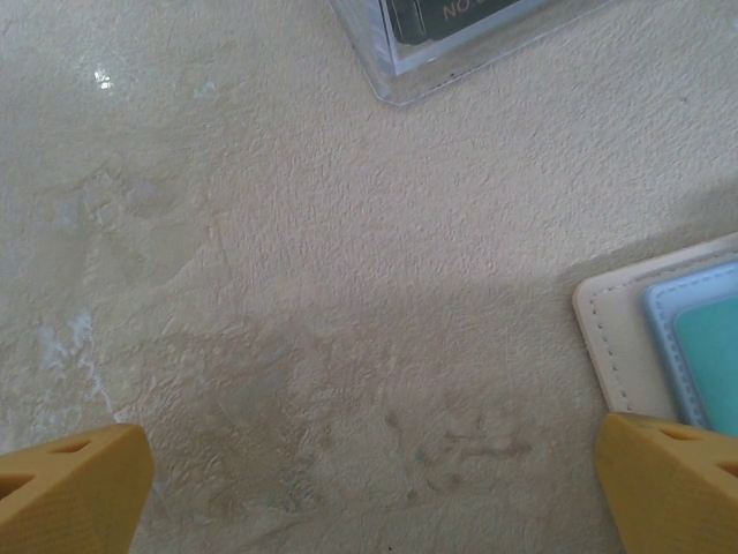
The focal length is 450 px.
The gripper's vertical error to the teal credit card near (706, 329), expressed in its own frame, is 0.9 inches up.
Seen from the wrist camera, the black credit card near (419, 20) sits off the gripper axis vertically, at 3.1 inches up.
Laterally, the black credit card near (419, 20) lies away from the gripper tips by 0.4 inches to the right.
